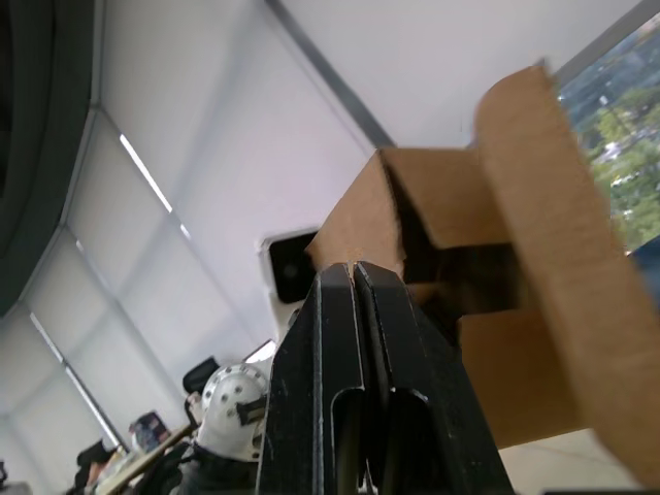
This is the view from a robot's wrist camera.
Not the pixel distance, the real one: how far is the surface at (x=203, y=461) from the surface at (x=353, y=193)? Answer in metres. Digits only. 0.247
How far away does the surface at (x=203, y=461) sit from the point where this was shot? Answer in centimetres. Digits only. 28.9
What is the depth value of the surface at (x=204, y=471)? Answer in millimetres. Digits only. 287
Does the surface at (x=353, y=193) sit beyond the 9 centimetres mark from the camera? yep
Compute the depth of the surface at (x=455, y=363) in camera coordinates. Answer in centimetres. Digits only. 6.5
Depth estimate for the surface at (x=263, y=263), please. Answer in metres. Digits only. 0.231
